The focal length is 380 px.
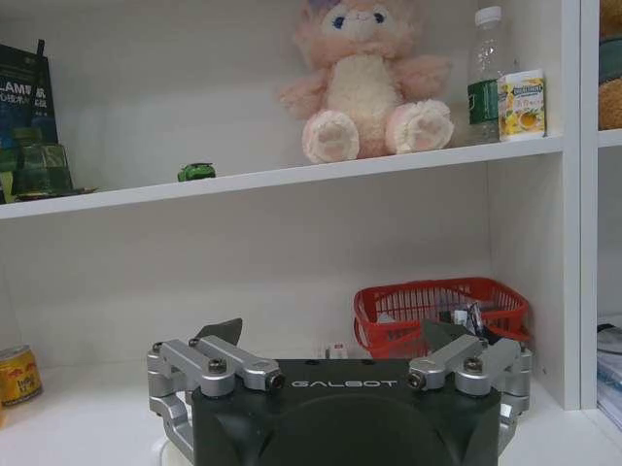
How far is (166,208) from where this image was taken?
72.6 cm

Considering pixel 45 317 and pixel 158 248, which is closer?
pixel 158 248

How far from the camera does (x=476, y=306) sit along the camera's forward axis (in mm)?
520

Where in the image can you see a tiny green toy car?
(197,172)

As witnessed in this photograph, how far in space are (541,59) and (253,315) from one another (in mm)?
612

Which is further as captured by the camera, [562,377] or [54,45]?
[54,45]

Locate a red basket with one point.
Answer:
(440, 308)

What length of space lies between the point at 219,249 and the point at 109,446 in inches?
13.89

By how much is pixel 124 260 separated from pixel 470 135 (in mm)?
661

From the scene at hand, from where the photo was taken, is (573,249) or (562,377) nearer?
(573,249)

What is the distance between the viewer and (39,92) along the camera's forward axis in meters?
0.678

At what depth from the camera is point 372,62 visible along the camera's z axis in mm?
538

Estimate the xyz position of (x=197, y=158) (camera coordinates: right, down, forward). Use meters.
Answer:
(-0.211, -0.145, 0.703)

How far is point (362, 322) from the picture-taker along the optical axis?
1.857 ft

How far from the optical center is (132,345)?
2.570ft

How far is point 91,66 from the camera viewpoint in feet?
2.263

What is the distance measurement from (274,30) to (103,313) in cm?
63.9

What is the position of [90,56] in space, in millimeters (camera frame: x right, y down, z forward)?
(-402, -328, 686)

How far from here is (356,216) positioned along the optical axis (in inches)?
27.56
